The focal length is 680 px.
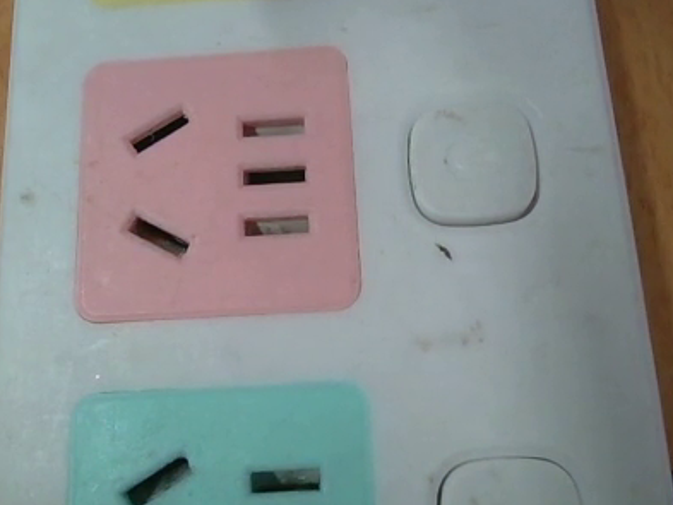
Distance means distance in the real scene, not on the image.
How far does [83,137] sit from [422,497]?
5.9cm

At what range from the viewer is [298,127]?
0.084 meters

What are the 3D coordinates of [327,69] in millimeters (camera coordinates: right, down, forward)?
(-1, -23, 84)

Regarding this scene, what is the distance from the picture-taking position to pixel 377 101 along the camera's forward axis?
0.273 feet

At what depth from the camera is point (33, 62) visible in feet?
0.285

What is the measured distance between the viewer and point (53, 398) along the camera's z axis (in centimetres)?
7.6

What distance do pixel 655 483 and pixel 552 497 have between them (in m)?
0.011

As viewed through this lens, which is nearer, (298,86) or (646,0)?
(298,86)

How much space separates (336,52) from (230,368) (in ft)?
0.135

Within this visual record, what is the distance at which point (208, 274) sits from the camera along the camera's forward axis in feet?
0.258

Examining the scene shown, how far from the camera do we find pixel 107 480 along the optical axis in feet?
0.241

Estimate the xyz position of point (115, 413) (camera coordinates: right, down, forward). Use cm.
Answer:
(-2.5, 1.8, 7.5)

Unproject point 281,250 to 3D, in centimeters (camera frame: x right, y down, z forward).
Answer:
(-0.6, 0.0, 7.9)

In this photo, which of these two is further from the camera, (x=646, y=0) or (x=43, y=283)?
(x=646, y=0)

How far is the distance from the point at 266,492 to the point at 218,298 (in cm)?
2.2

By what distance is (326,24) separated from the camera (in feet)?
0.282

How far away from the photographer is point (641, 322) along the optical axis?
76 mm

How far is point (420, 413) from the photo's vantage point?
0.244 feet

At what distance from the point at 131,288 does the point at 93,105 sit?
2.5cm

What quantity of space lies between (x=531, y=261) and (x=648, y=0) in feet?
0.226

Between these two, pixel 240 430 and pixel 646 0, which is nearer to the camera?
pixel 240 430
